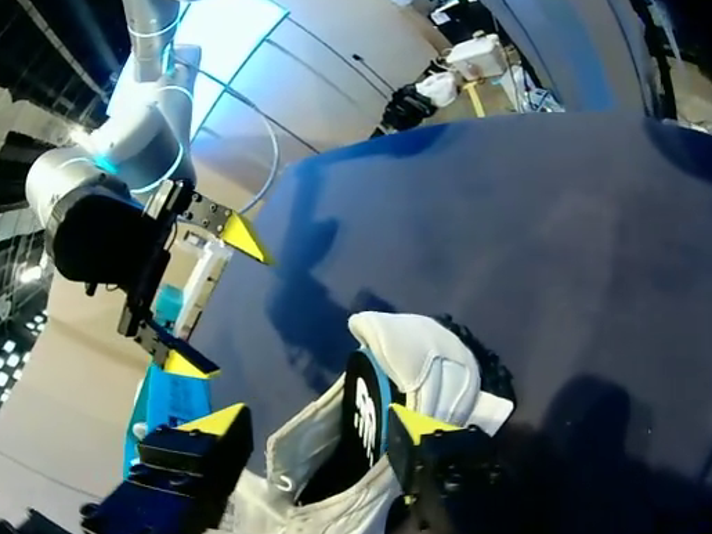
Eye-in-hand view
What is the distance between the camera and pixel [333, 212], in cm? 51.0 cm
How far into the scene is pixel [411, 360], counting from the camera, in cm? 13.2 cm
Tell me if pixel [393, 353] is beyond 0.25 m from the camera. no
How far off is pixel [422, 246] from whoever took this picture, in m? 0.314 m
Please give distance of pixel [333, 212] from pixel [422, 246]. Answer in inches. 9.3 in
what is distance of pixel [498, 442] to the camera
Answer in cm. 16.0 cm
